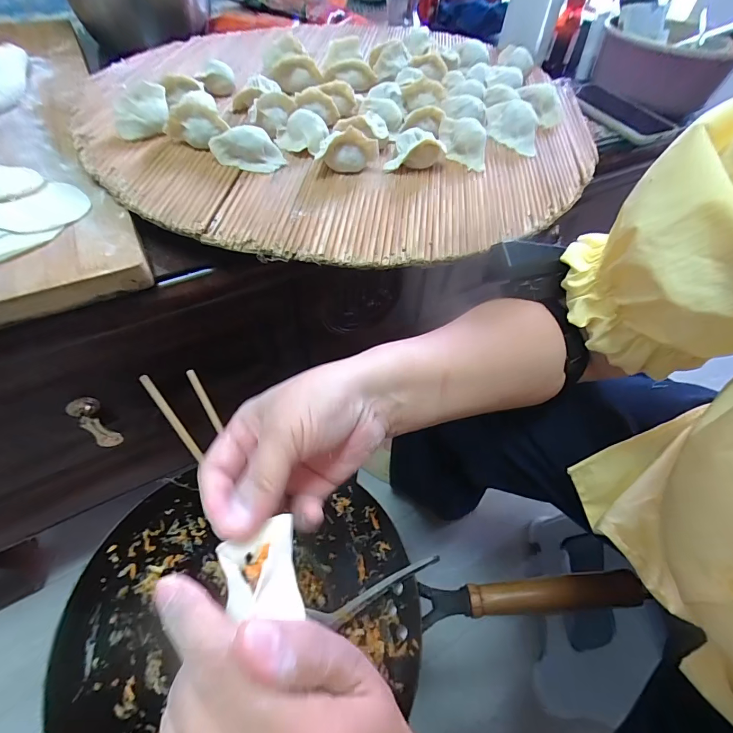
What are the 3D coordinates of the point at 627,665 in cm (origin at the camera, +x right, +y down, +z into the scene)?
(37.9, 43.5, 55.5)

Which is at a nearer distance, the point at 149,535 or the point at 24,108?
the point at 149,535

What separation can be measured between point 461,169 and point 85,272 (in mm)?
373

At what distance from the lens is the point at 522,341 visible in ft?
0.923

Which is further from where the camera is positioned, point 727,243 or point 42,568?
point 42,568

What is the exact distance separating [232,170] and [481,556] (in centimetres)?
69.2

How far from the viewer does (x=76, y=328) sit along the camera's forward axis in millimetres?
335

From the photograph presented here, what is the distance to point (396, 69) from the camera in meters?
0.500

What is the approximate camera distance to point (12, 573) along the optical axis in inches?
22.81

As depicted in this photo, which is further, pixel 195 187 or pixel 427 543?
pixel 427 543

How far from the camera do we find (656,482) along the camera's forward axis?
0.312 m

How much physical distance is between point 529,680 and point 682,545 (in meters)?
0.520

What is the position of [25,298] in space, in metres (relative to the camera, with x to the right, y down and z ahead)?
(-0.247, -0.049, 0.277)

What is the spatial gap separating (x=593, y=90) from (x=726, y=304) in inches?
23.47

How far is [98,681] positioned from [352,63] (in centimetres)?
69.6

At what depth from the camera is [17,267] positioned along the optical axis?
0.287 metres

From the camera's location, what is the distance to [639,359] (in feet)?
0.879

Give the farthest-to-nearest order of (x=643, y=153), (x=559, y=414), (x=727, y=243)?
(x=643, y=153), (x=559, y=414), (x=727, y=243)

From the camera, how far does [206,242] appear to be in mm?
327

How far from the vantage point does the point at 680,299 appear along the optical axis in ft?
0.686

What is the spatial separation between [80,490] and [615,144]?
856mm

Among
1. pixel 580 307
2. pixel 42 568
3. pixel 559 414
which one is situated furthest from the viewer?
pixel 42 568

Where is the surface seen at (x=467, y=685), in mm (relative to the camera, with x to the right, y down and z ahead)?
(148, 469, 562)
